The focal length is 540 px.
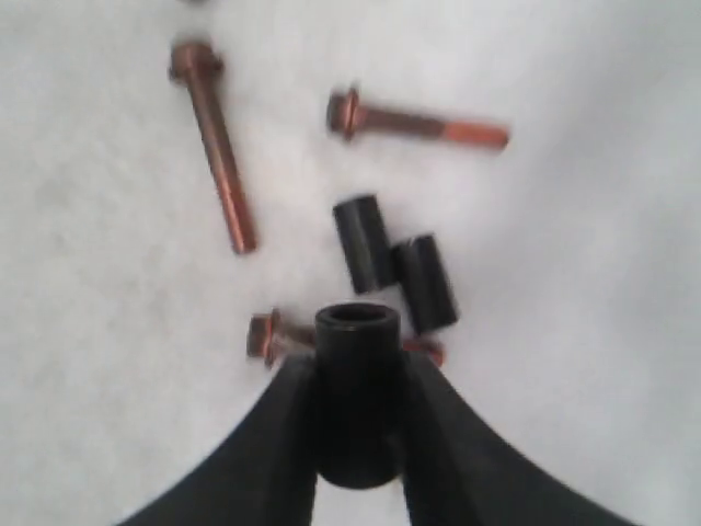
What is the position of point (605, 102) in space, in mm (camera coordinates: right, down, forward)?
(98, -53, 211)

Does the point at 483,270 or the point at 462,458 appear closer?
the point at 462,458

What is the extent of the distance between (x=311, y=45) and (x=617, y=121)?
0.121 metres

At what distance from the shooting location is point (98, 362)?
0.584ft

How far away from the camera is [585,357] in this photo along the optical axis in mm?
207

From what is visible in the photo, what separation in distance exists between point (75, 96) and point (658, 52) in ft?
0.707

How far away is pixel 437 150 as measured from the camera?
20.0 cm

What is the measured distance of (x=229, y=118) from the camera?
7.37 inches

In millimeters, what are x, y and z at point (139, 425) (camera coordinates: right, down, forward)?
(-69, 61, 179)

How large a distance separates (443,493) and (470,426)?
0.053 ft

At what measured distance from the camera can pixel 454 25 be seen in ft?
0.656

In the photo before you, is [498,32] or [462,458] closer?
[462,458]

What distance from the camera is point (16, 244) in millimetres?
176

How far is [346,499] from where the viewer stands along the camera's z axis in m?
0.188

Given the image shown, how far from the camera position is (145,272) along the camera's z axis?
0.597 feet

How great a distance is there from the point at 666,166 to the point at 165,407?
207 mm

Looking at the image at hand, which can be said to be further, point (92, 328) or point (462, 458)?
point (92, 328)

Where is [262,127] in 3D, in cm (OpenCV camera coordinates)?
(-3.1, -3.9, 18.9)

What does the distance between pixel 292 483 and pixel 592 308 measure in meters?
0.165

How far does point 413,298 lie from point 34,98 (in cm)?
14.0

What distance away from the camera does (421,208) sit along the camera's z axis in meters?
0.199
